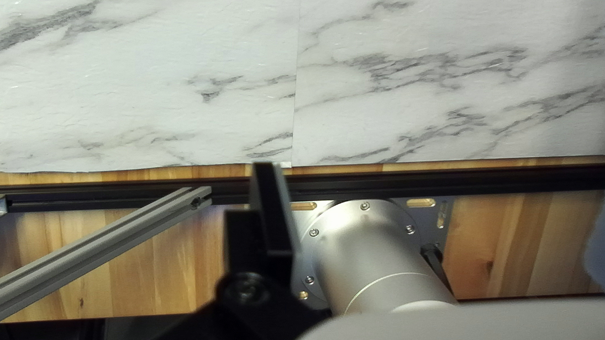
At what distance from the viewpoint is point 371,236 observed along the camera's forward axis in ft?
1.739

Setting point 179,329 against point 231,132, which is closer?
point 179,329

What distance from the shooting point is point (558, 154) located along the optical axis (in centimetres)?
62.0

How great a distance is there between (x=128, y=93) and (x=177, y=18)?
7.7 cm

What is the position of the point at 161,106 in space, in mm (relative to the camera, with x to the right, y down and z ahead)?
(-124, -56, 502)

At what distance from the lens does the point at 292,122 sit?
1.763 ft

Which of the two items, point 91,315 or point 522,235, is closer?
point 91,315

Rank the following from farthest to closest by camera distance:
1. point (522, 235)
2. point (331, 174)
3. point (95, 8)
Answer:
1. point (522, 235)
2. point (331, 174)
3. point (95, 8)

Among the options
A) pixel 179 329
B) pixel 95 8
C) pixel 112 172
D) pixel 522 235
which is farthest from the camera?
pixel 522 235

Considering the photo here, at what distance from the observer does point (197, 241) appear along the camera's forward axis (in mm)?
571

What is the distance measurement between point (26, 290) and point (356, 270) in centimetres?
26.4

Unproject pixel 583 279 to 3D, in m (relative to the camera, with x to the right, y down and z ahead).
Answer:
(0.298, 0.119, 0.693)

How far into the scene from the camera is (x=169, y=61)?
1.598 feet

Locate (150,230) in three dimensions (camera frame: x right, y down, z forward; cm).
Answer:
(-12.7, 5.1, 47.3)

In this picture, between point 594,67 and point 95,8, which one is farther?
point 594,67

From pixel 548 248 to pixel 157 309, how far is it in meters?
0.415

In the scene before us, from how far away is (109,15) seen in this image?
46.0 centimetres

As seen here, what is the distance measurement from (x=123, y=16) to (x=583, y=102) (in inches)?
17.01

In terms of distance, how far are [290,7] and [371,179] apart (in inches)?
7.22

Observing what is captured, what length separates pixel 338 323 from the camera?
7.8cm

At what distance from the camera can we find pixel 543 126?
602 millimetres

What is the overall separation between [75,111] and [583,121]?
0.475 metres

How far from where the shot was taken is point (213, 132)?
0.523 meters
